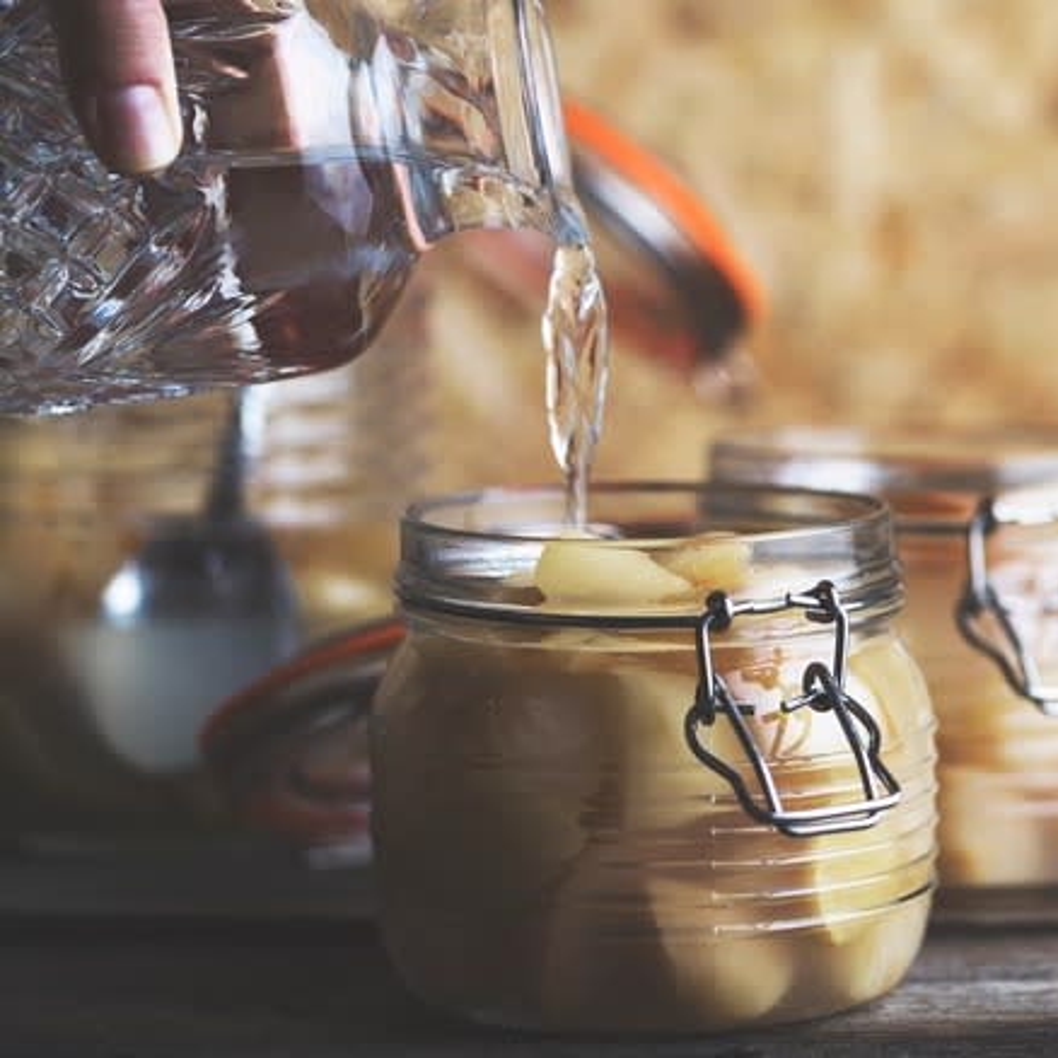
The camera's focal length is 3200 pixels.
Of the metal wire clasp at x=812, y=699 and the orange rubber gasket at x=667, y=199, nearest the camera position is the metal wire clasp.
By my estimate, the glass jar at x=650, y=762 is 60 cm from the camera.
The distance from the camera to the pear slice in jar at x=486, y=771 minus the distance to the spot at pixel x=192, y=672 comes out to -13 cm.
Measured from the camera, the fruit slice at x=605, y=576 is 60 cm away.
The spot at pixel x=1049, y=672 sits 71 cm from the camera.
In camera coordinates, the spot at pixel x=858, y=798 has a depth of 62 cm.
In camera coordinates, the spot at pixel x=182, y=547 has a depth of 74 cm.
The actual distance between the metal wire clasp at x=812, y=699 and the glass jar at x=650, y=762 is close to 3 cm.
